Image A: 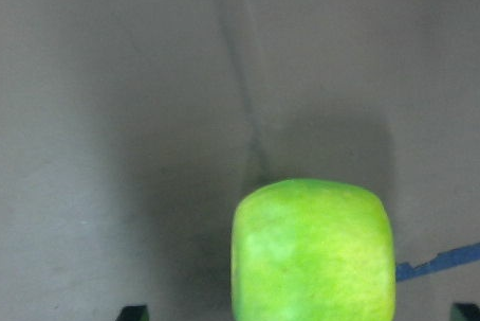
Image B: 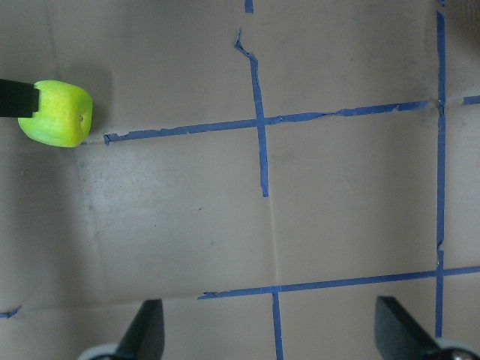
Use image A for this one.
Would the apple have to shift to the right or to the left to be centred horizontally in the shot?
left

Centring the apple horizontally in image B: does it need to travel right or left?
right

